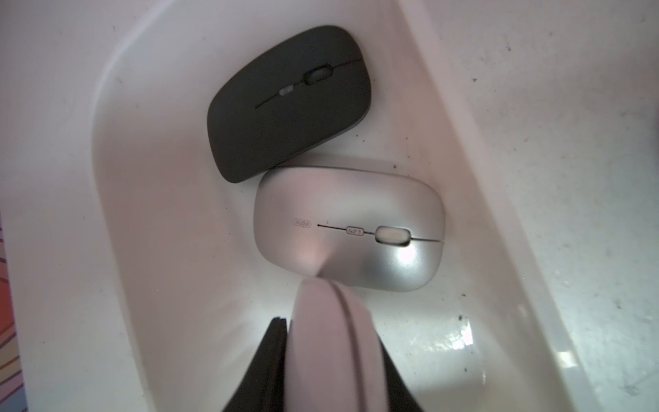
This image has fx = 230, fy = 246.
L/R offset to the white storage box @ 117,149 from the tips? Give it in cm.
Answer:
left by 11.7 cm
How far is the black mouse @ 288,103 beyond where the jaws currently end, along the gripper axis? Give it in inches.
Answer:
2.9 in
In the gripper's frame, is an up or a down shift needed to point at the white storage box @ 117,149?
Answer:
up
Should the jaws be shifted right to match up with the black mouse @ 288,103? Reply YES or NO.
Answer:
NO
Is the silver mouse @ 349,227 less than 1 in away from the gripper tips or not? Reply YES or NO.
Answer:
NO
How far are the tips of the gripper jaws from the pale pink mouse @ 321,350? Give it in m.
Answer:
0.024 m
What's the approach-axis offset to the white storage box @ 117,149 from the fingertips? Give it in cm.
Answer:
6.2 cm
